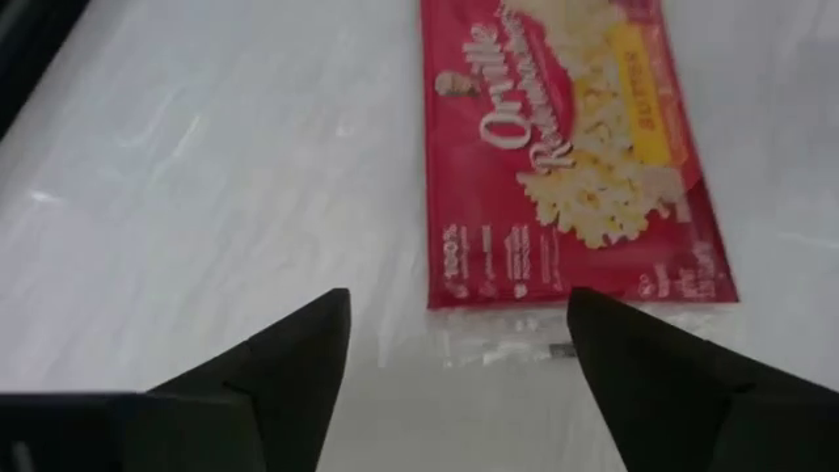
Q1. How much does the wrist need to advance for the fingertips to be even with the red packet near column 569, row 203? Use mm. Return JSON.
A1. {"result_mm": 39}

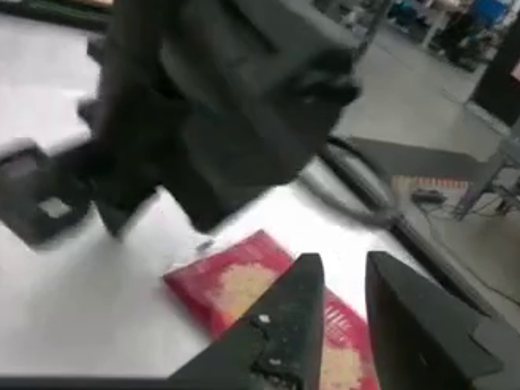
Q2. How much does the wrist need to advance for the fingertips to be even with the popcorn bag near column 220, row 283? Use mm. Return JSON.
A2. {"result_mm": 208}

